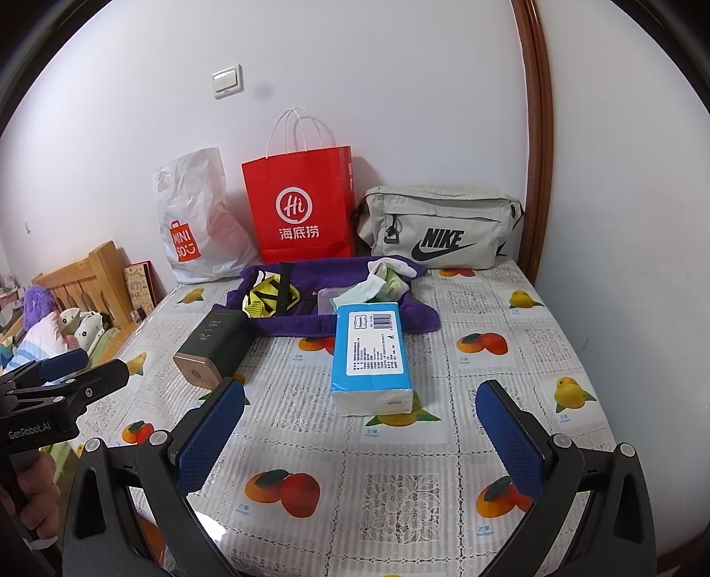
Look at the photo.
1. Let's figure out how wide the small carton is.
8.6 cm.
2. what is distance of the grey Nike bag to the camera
54.8 cm.
3. what is distance of the small carton to the camera
28.8 cm.
